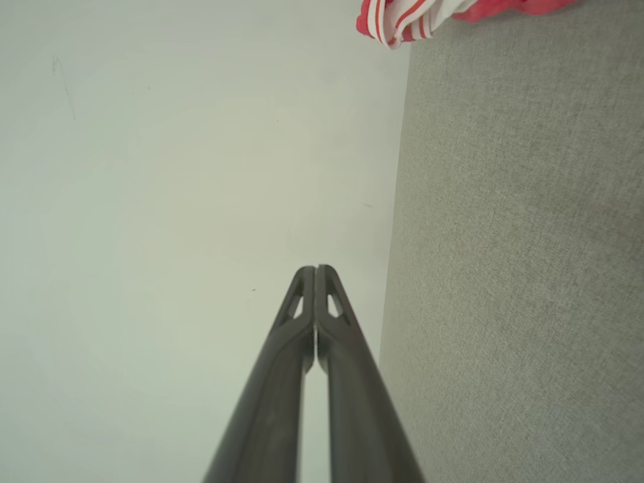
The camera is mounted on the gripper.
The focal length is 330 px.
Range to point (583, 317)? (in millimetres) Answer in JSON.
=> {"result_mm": 151}
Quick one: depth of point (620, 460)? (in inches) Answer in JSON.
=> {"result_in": 5.1}
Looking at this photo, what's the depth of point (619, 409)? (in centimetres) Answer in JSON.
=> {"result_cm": 13.2}
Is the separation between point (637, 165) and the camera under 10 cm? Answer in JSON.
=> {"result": false}
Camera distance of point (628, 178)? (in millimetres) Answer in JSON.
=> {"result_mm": 132}
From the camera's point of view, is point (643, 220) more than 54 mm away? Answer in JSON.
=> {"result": true}
